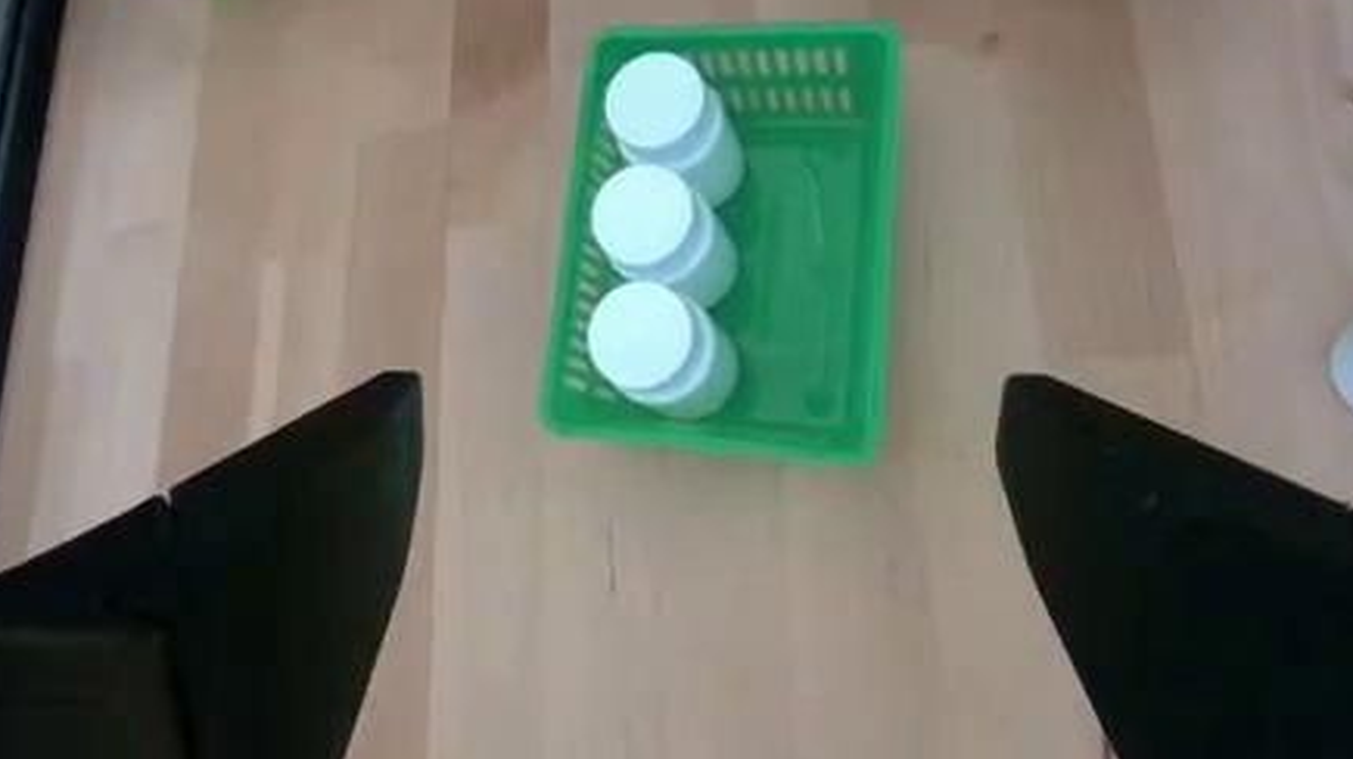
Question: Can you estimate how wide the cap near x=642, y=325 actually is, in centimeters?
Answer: 3.4 cm

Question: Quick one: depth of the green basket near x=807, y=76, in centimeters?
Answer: 37.6 cm

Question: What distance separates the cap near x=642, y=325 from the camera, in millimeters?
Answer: 331 mm

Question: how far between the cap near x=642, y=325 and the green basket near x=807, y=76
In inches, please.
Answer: 4.7 in

